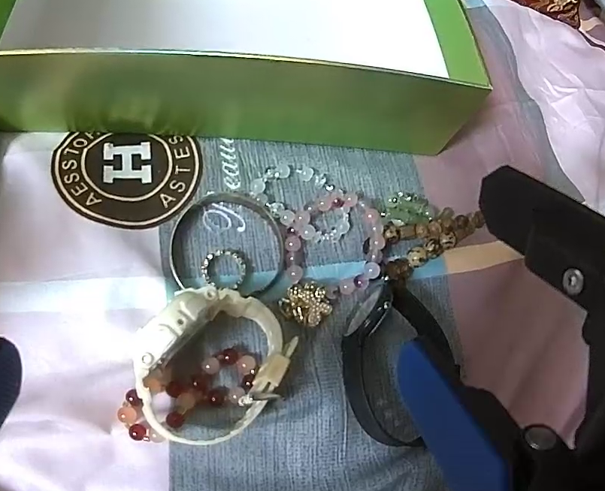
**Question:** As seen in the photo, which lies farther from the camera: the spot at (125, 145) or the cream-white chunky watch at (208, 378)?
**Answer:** spot at (125, 145)

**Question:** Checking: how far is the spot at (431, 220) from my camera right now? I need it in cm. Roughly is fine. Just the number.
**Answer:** 26

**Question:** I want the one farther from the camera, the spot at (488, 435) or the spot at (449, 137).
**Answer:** spot at (449, 137)

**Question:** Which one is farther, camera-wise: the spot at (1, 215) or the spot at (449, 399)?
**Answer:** spot at (1, 215)

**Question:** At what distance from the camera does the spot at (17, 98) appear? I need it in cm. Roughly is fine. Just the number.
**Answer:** 20

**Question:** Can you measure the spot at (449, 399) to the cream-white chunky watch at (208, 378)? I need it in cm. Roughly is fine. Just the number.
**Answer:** 13

